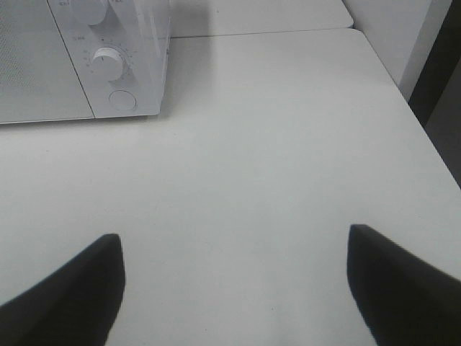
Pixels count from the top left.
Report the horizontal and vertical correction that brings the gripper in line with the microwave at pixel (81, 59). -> Roughly 17.5 cm to the left and 2.9 cm up.
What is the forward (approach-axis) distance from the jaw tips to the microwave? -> That'd be 36.1 cm.
